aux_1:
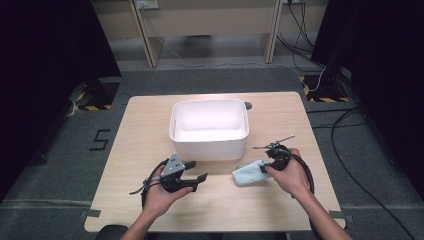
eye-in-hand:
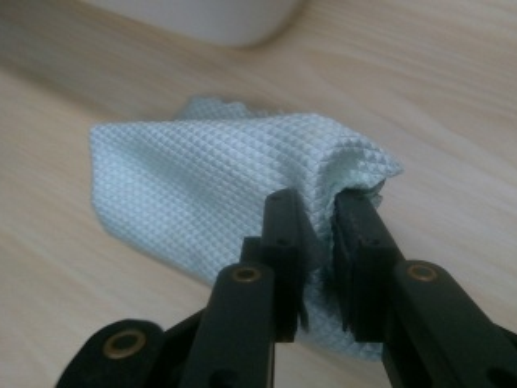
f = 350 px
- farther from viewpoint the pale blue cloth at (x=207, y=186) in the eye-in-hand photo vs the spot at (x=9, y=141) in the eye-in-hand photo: The spot at (x=9, y=141) in the eye-in-hand photo.
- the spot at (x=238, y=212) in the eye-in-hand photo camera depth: 0.10 metres.
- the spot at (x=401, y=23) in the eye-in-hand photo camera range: 0.15 metres.
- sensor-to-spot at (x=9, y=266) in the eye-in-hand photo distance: 0.18 metres.
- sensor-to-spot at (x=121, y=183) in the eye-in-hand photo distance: 0.13 metres.
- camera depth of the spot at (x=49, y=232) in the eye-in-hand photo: 0.18 metres.
